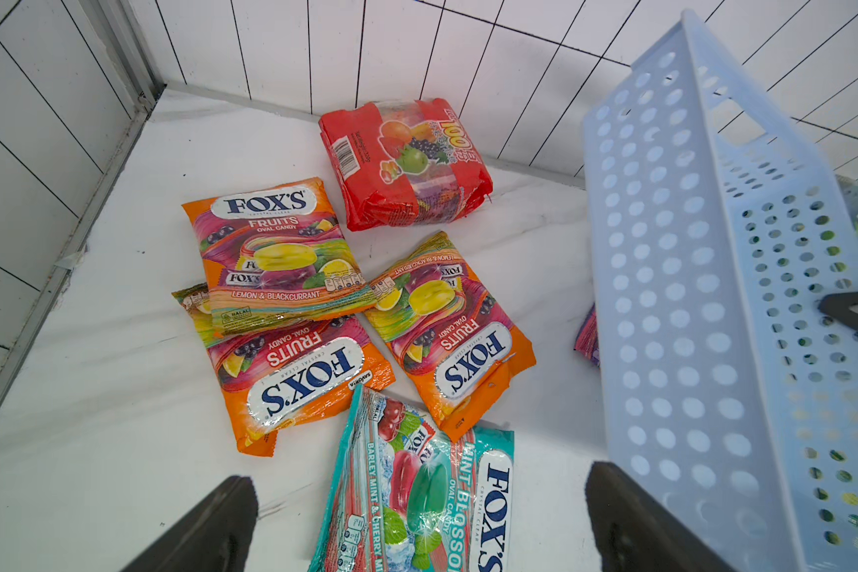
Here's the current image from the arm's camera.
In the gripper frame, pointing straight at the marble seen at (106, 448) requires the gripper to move down.
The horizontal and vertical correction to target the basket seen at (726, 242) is 15.6 cm to the right and 3.9 cm up.
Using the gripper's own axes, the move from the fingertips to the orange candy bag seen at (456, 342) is 5.5 cm to the right, 9.2 cm down and 20.4 cm forward.
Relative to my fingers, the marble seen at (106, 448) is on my left.
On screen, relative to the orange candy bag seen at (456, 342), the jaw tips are lower.
